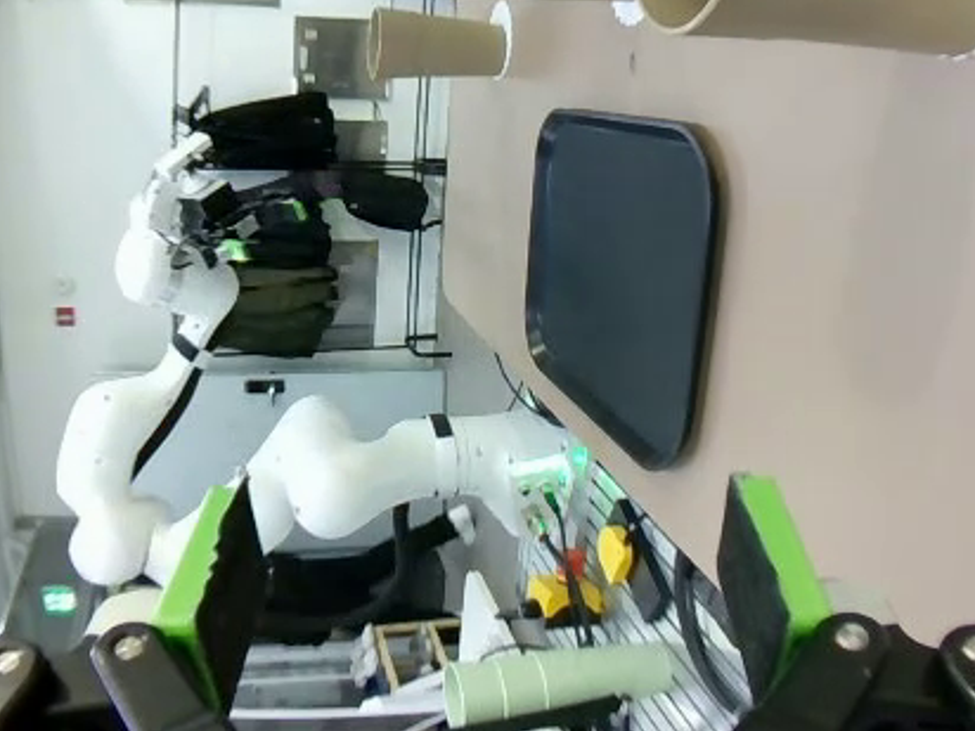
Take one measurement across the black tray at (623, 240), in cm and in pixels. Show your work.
Physical size ≈ 26.4 cm
Opposite edges: (610, 433), (633, 120)
Size in the image = √((633 − 610)² + (433 − 120)²) = 314 px
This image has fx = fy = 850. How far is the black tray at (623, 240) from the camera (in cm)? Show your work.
Distance from the camera = focal length × physical size ÷ size in the image = 850 × 26.4 ÷ 314 = 71.5 cm
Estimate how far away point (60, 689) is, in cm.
9.8
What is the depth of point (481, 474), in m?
1.14
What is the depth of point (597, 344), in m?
0.76
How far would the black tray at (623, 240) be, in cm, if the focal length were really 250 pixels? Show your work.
Distance from the camera = focal length × physical size ÷ size in the image = 250 × 26.4 ÷ 314 = 21.0 cm
